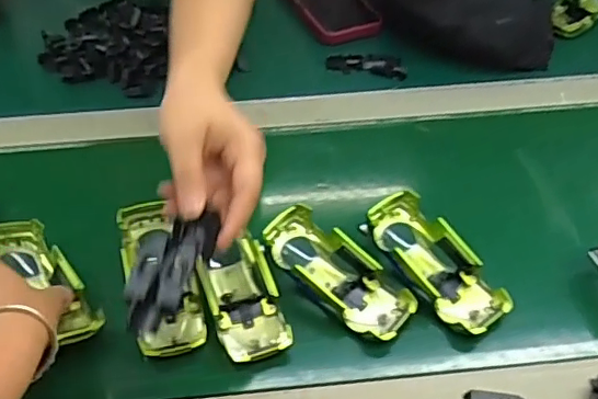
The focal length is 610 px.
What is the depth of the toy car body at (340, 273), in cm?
50.7
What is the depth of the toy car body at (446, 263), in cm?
51.0
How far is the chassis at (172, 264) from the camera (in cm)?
41.1
